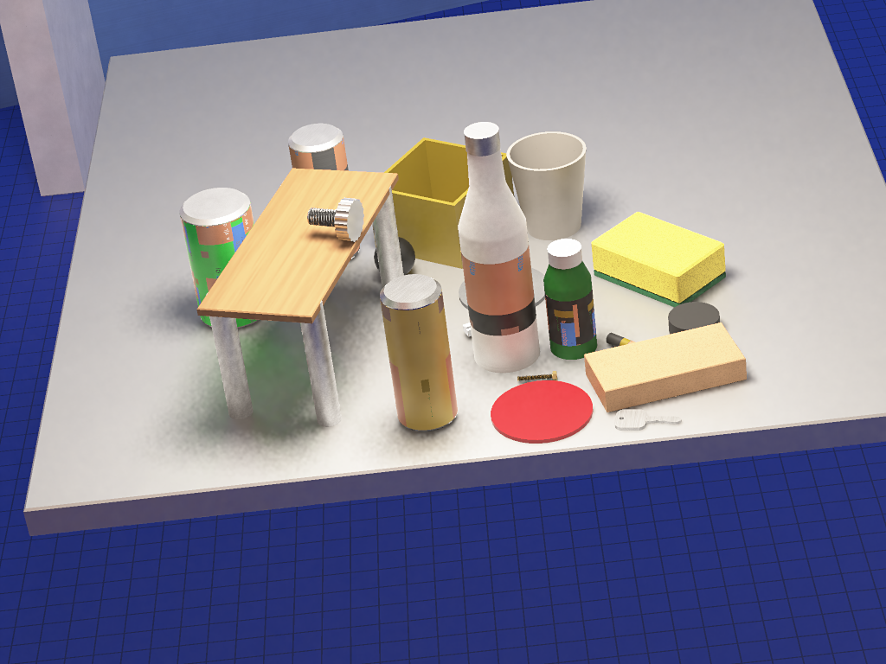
What's the z-distance of the box seen at column 664, row 367 from the camera in m? Use a full sentence.
=> In camera coordinates, the box seen at column 664, row 367 has a depth of 2.03 metres.
What's the z-distance of the bottle seen at column 496, row 260 from the camera in m? Use a full sentence.
=> In camera coordinates, the bottle seen at column 496, row 260 has a depth of 2.02 metres.
What's the z-distance of the spot at column 484, row 299 from the camera in m? Use a full sentence.
=> In camera coordinates, the spot at column 484, row 299 has a depth of 2.05 metres.
What's the z-distance of the spot at column 272, row 218 from the camera in m? Use a full sentence.
=> In camera coordinates, the spot at column 272, row 218 has a depth of 2.11 metres.
What's the z-distance of the coaster seen at column 542, row 411 from the camera in m? Use a full sentence.
=> In camera coordinates, the coaster seen at column 542, row 411 has a depth of 2.02 metres.
What's the z-distance of the spot at column 583, row 656 from the camera in m? Use a full sentence.
=> In camera coordinates, the spot at column 583, row 656 has a depth of 3.14 metres.
